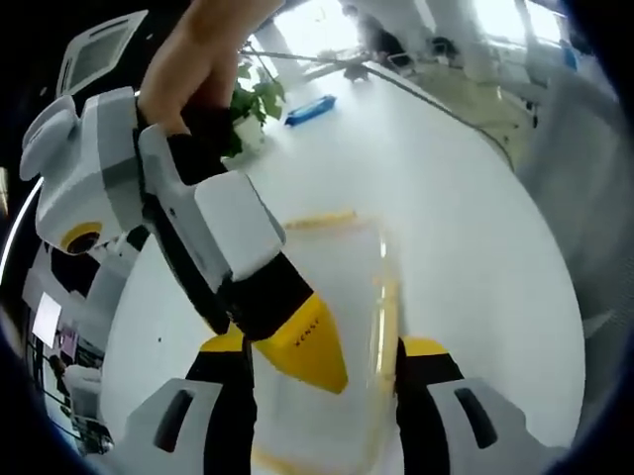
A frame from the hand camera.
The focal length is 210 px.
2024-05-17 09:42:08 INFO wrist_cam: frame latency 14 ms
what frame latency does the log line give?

the log line gives a frame latency of 14 ms.

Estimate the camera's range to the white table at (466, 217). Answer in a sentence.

It's 18.4 centimeters away.

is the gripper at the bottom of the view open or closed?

the gripper is open, with a gap between its two yellow-tipped fingers.

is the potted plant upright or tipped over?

the potted plant is upright.

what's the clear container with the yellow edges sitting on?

it's sitting on the white table.

